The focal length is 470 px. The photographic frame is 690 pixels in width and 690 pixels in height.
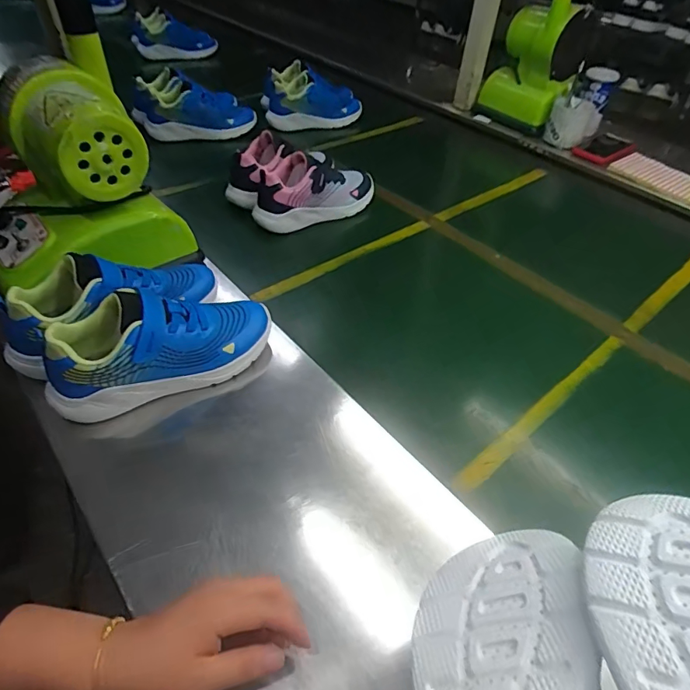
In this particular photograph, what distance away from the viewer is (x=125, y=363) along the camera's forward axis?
438mm

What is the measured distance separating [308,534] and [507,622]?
0.78 m

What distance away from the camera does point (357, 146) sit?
105.8 cm

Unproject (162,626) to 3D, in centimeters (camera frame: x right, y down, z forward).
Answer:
(-11.5, 17.8, 29.7)

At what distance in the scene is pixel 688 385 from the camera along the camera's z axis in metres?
0.59

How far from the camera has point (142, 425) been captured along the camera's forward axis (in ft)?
1.63

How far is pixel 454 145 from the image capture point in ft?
3.55

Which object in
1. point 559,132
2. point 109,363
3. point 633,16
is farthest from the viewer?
point 633,16

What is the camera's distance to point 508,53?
1029 millimetres

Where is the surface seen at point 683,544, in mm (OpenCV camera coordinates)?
(158, 93, 220)

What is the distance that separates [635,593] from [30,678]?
1.092 feet

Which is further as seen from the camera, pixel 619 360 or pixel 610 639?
pixel 619 360

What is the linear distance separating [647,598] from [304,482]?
2.782 feet

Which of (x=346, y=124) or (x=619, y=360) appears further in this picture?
(x=346, y=124)

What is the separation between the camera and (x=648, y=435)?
60.2cm

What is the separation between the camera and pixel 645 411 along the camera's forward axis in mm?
599

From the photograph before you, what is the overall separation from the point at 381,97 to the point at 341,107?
0.344 ft

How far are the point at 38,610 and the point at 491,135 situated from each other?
3.628 ft

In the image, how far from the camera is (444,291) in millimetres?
1277

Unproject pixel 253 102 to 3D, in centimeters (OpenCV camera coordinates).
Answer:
(-22.5, -59.5, 115.6)

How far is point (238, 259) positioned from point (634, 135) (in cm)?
149.2

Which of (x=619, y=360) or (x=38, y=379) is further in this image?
(x=619, y=360)

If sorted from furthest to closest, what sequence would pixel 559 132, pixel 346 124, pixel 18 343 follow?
pixel 346 124 > pixel 559 132 > pixel 18 343
